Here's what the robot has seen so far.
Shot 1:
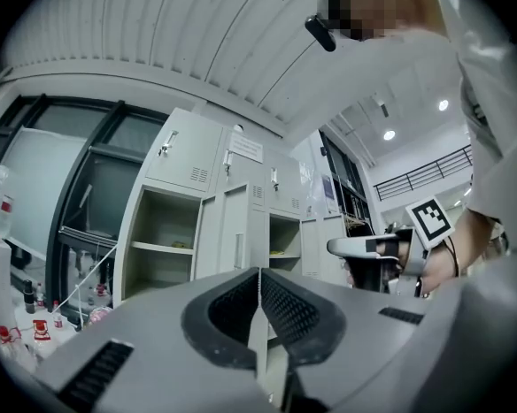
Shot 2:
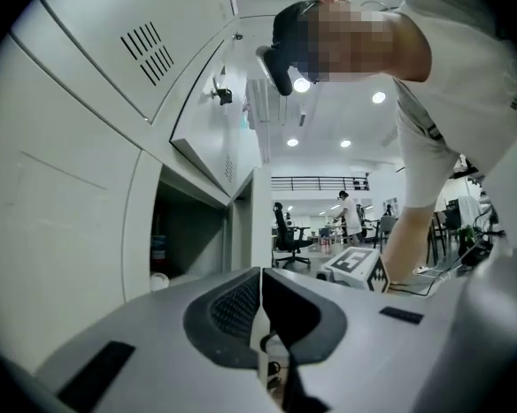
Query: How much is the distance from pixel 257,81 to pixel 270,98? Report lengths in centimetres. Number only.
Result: 99.6
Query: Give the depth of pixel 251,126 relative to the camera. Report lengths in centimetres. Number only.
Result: 464.4
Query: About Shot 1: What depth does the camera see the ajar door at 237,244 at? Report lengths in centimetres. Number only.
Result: 35.2
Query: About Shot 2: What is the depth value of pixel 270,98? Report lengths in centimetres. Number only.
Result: 403.7
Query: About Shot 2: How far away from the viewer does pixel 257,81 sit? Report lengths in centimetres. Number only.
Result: 315.2
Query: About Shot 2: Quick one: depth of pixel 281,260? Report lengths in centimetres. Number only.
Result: 233.7
